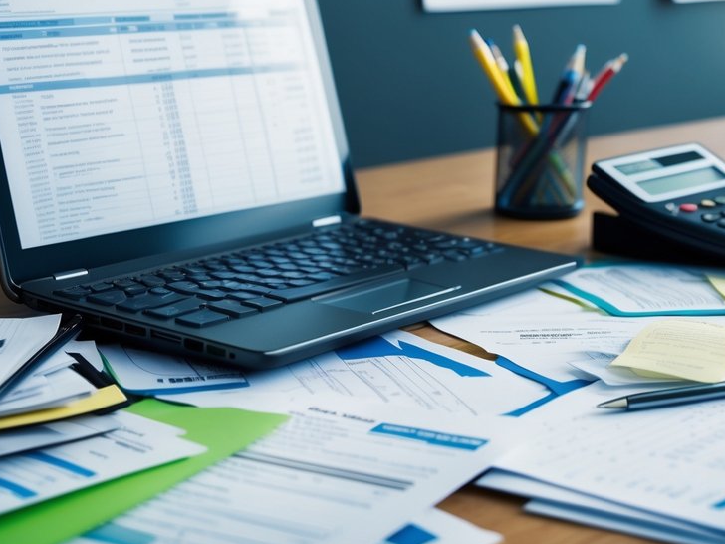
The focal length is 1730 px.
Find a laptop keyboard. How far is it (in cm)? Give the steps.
Pixel: (278, 274)
Opposite edges: (60, 296), (499, 245)
Size in pixels = sqrt((499 - 60)^2 + (296 - 245)^2) = 442 px
Physical size: about 23.6 cm
Distance = focal length * physical size / size in pixels = 1730 * 23.6 / 442 = 92.4 cm
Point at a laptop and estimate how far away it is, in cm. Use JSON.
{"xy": [186, 155], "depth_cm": 100.0}
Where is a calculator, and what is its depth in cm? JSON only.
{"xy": [723, 211], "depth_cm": 104.5}
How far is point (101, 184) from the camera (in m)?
0.952
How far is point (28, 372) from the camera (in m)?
0.764
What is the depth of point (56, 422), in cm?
74.4
